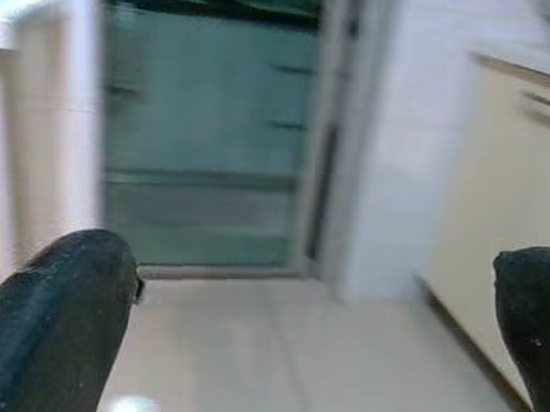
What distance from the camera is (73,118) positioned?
3.625 ft

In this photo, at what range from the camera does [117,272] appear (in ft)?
0.301

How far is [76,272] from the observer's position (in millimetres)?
76

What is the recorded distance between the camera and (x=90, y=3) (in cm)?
104.7

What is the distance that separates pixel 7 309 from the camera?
66mm

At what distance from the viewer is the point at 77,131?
43.88 inches

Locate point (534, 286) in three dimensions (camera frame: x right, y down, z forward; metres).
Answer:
(0.041, 0.013, 0.087)

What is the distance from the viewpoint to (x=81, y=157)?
1.134 meters

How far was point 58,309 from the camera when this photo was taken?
0.225ft

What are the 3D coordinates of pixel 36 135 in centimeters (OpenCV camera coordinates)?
(-38.1, -11.3, 88.2)

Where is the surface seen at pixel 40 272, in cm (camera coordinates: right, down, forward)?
(-3.2, 0.9, 7.4)

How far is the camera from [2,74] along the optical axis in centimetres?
69.2
